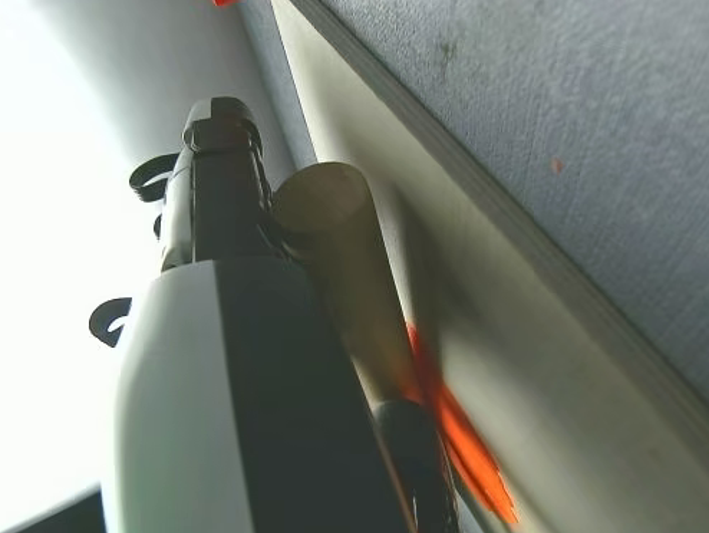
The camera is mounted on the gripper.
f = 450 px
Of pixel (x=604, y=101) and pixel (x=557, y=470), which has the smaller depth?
pixel (x=604, y=101)
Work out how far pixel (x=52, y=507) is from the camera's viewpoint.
roughly 49.8cm
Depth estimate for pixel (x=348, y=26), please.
roughly 12.2cm
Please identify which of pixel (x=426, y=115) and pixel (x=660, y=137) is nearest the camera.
pixel (x=660, y=137)
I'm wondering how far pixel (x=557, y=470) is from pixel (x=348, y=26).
roughly 12.4cm
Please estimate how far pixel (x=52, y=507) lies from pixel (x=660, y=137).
roughly 66.6cm
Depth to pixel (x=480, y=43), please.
roughly 7.5cm
